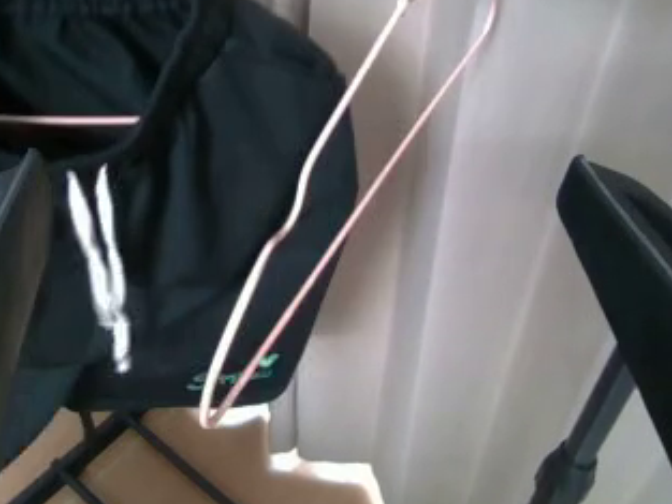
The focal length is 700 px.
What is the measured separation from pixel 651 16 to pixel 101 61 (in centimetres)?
44.2

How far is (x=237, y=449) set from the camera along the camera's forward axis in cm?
142.5

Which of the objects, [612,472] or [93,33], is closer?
[93,33]

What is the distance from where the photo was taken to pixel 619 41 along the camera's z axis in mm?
613

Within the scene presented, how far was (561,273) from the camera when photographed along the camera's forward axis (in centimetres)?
81.5

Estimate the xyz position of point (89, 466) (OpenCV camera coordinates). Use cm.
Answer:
(-50.0, 43.4, 135.6)

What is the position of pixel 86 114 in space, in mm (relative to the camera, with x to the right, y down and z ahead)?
(-189, -103, 497)

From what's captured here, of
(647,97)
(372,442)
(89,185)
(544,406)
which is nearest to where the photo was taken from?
(89,185)

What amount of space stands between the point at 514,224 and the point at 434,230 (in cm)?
9.3

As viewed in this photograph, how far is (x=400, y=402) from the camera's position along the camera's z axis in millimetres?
1117

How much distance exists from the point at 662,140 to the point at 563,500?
1.055 feet

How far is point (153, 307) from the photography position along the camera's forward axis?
1.892ft

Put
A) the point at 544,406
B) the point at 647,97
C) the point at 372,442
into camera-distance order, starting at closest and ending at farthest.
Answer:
the point at 647,97 → the point at 544,406 → the point at 372,442

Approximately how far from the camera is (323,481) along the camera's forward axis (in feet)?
4.580

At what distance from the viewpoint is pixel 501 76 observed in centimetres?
69.3

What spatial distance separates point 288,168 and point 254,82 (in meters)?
0.074

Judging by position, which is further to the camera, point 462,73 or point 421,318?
point 421,318

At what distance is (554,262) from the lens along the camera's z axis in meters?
0.823

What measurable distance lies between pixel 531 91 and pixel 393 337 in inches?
19.25

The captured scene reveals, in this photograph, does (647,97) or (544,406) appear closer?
(647,97)

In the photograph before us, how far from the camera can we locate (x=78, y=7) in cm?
47.6

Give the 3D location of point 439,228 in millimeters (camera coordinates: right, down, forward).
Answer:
(119, -29, 845)

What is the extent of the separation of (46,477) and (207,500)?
0.318m
